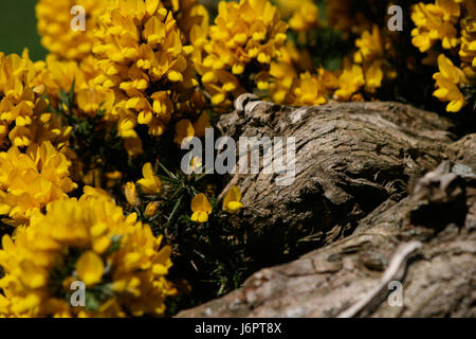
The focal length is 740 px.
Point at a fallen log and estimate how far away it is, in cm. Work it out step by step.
Pixel: (330, 168)
Edge pixels: (235, 219), (449, 122)
Size in pixels = √((449 − 235)² + (219 − 122)²) = 235 px
Actual size ≈ 19.0 cm
Depth = focal length × actual size ÷ size in pixels = 740 × 19.0 ÷ 235 = 59.8 cm
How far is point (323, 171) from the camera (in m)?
0.588
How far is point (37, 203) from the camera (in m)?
0.555
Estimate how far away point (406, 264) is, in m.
0.504
